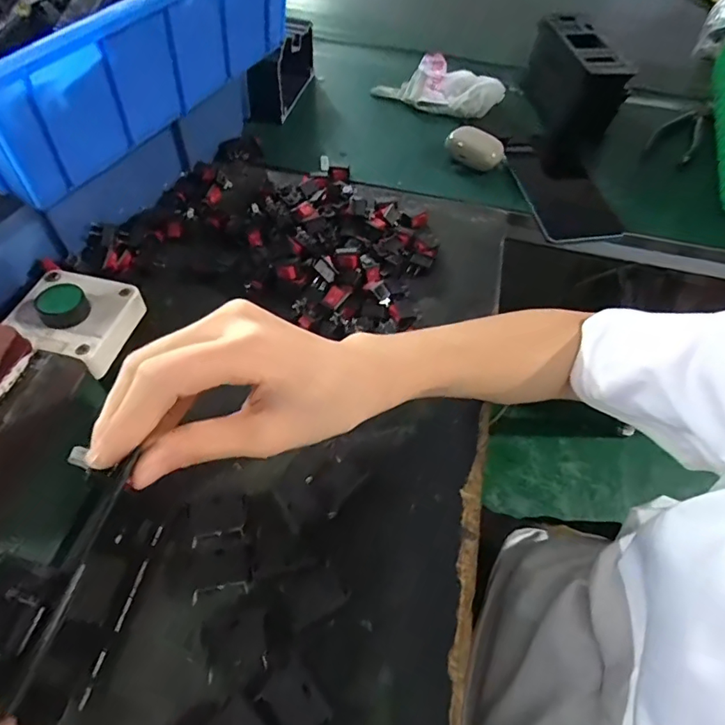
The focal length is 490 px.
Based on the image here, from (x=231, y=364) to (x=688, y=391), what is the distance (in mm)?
242

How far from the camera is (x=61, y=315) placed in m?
0.31

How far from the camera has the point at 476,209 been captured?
476 millimetres

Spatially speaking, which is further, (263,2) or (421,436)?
(263,2)

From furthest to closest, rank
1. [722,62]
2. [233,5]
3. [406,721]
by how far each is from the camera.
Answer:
1. [722,62]
2. [233,5]
3. [406,721]

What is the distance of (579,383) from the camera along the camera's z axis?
1.121 feet

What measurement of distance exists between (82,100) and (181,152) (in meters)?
0.16

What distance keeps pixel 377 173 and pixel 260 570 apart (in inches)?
15.33

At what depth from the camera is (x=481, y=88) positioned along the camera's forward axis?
0.57 meters

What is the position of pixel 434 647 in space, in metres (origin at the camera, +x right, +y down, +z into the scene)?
(0.039, 0.156, 0.270)

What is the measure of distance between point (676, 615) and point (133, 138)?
1.398 feet

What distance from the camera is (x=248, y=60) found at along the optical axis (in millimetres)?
411

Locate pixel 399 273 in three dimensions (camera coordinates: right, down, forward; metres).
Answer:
(0.031, -0.074, 0.411)

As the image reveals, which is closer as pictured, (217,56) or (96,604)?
(96,604)

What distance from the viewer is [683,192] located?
514 mm

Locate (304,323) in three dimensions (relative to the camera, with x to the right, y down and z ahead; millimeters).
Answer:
(-44, -30, 373)

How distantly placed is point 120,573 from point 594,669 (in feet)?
1.05

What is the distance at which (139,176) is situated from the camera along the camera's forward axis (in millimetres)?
432

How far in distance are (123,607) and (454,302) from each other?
12.22 inches

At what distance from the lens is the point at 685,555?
243 millimetres

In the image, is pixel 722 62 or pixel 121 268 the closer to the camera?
pixel 121 268

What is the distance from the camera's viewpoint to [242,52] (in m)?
0.40

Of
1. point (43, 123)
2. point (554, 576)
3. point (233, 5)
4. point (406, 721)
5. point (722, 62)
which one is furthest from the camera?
point (722, 62)
